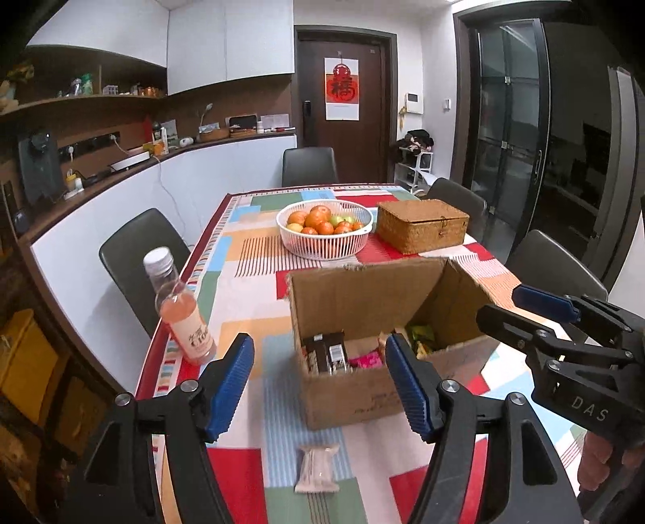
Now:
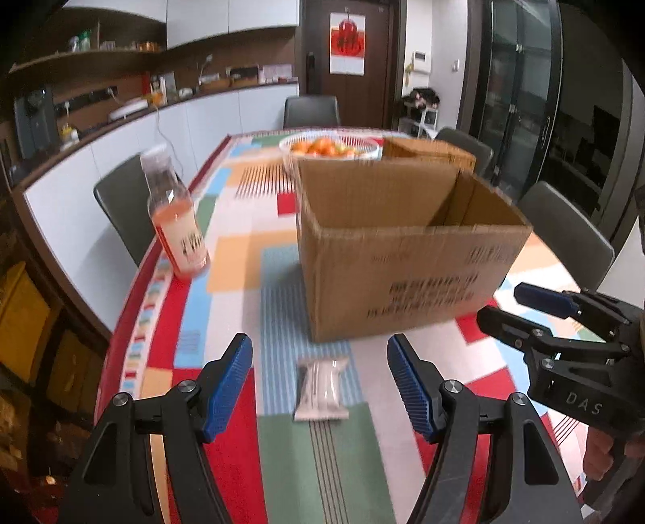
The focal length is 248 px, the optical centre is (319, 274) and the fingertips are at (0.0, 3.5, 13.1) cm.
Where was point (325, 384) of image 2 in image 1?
[320, 466]
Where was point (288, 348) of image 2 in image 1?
[289, 433]
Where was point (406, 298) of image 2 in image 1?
[388, 399]
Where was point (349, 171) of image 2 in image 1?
[339, 278]
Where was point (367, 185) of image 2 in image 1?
[356, 287]
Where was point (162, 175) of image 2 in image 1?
[166, 277]
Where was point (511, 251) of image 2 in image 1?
[487, 350]
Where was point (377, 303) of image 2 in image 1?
[362, 406]
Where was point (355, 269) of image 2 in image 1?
[341, 390]
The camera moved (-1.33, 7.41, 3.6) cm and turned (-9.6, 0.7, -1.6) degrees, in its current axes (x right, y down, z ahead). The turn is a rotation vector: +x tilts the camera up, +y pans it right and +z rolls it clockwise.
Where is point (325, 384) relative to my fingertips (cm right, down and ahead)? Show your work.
Match in image 1: (320, 466)
Lens distortion: too large to triangulate
Estimated depth ≈ 21.1 cm
Right of the camera ≈ 0.6 cm
Down from the camera ≈ 10.1 cm
Offset = (right, down, depth) - fingertips = (0.6, 10.1, 21.1) - (0.0, 3.5, 13.1) = (0.6, 6.6, 8.0) cm
Between the fingers? no
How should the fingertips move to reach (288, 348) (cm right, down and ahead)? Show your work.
Match in image 1: (289, 433)
Lens distortion: too large to triangulate
Estimated depth ≈ 26.4 cm
Right of the camera ≈ -3.4 cm
Down from the camera ≈ 8.2 cm
Offset = (right, down, depth) - fingertips = (-3.4, 8.2, 26.4) - (0.0, 3.5, 13.1) = (-3.4, 4.7, 13.3) cm
Between the fingers? no
